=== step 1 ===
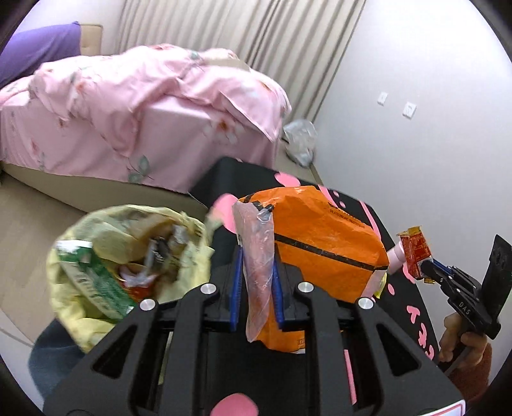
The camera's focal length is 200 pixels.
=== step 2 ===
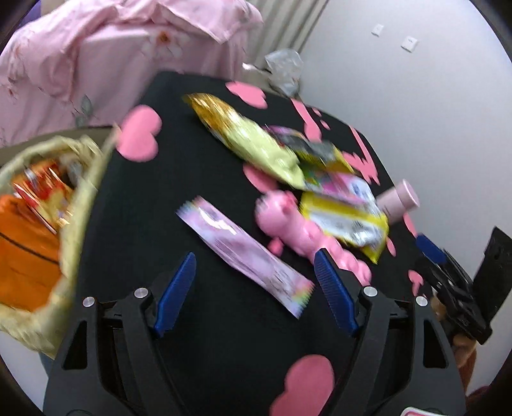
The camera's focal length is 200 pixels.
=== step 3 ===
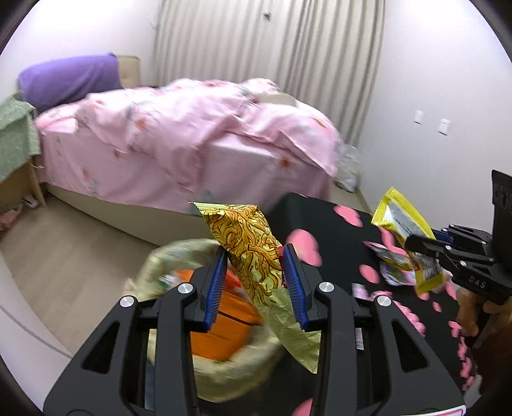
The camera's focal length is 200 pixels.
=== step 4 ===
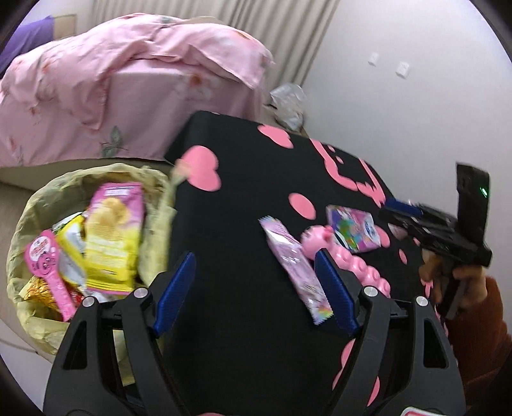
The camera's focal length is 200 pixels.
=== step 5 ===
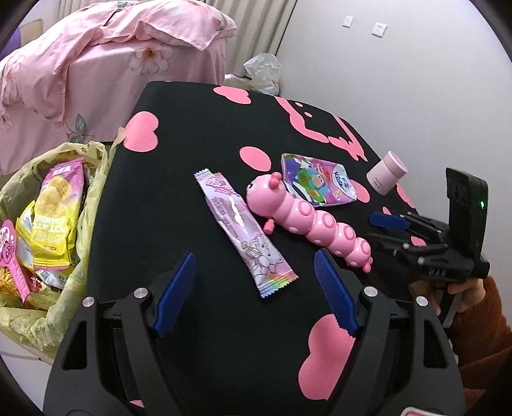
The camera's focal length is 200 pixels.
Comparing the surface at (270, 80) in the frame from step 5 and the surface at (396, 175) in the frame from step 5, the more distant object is the surface at (270, 80) in the frame from step 5.
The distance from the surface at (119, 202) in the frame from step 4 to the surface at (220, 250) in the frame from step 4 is 121 mm.
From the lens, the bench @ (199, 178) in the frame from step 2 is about 175 mm away.
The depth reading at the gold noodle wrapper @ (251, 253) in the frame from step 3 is 106 mm.
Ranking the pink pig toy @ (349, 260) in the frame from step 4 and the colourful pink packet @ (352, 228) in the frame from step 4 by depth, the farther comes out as the colourful pink packet.
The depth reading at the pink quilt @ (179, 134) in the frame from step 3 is 477 mm.
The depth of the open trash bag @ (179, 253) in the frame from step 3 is 301 mm.
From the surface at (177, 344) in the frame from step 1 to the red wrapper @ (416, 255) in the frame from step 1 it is 281 mm.
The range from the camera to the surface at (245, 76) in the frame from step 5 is 1864 mm.
